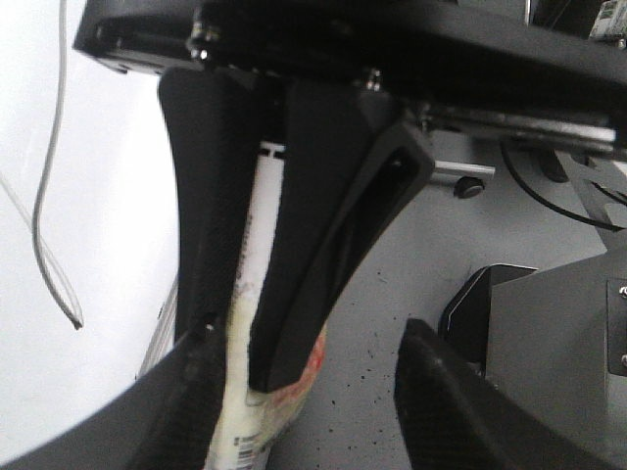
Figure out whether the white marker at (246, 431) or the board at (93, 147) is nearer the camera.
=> The white marker.
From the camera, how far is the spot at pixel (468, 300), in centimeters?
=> Roughly 108.5 cm.
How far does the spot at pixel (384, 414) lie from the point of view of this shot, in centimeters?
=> Roughly 105.2 cm.
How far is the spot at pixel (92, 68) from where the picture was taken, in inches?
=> Roughly 12.1 in.
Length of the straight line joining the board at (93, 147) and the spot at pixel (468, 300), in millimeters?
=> Roughly 948 mm.
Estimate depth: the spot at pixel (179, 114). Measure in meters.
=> Roughly 0.110 m.
